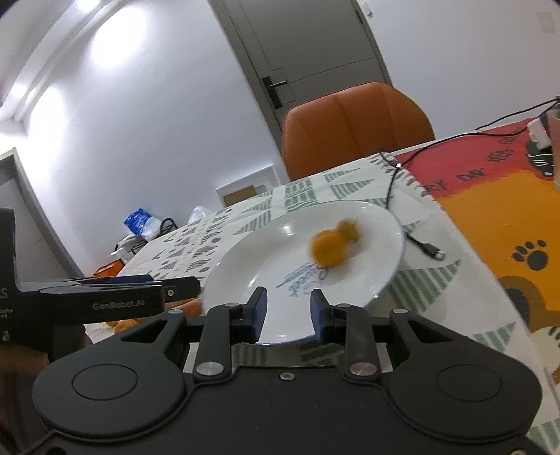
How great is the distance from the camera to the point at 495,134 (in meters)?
0.392

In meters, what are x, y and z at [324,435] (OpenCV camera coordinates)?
(0.007, 0.038, 0.037)

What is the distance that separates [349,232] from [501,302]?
16.8cm

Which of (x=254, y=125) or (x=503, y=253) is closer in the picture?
(x=503, y=253)

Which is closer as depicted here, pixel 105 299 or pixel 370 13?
pixel 105 299

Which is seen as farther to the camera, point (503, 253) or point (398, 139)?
point (398, 139)

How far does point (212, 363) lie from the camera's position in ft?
0.189

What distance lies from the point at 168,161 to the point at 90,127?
86.5 cm

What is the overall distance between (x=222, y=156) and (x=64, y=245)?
2.019 meters

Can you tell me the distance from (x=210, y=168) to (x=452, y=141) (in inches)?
64.45

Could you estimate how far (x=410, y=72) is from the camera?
3.679 ft

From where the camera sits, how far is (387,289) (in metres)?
0.214

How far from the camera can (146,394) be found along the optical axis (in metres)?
0.042

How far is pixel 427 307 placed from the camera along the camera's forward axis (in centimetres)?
17.8

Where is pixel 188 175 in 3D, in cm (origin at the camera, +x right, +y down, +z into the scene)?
(-73.5, -41.3, 181.4)

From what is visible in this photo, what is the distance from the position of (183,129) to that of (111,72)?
2.812ft

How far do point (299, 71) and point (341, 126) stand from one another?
0.985 m

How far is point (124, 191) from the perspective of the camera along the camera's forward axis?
74.09 inches

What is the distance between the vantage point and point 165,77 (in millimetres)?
1466

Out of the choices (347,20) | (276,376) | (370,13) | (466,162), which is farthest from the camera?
(347,20)

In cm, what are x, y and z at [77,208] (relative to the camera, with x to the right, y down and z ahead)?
(-207.3, -22.4, 196.1)

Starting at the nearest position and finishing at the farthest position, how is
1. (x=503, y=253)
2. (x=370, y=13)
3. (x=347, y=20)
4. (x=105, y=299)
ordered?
(x=105, y=299)
(x=503, y=253)
(x=370, y=13)
(x=347, y=20)

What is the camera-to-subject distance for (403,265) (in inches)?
9.07
